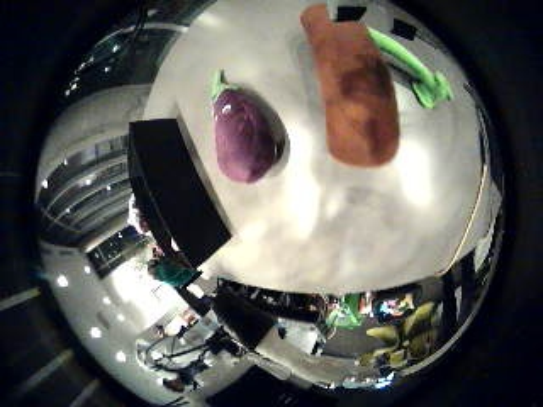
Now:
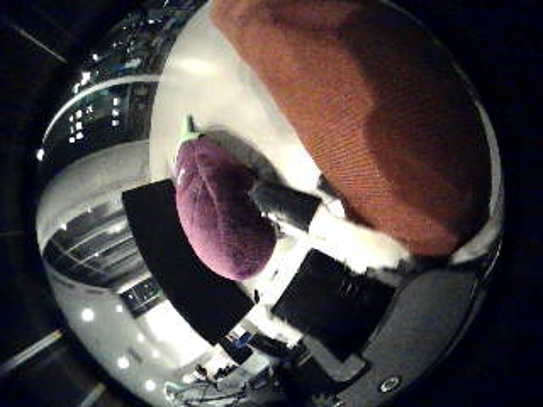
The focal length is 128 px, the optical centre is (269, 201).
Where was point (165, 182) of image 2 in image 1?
[170, 121]
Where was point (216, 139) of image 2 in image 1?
[242, 95]
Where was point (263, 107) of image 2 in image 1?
[284, 86]
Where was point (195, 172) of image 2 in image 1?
[240, 108]
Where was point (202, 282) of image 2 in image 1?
[193, 210]
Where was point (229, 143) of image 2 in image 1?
[253, 100]
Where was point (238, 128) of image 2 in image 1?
[263, 92]
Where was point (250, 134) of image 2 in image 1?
[270, 99]
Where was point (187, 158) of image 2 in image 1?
[232, 100]
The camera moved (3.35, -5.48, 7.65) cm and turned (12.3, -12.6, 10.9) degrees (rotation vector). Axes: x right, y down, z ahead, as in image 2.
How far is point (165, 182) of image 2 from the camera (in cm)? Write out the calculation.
Same point in image 1: (170, 121)
Lens distortion: too large to triangulate
Depth by eye ≈ 27.4 cm
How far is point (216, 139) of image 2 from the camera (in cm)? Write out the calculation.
Same point in image 1: (242, 95)
Lens distortion: too large to triangulate
Depth by eye ≈ 14.3 cm
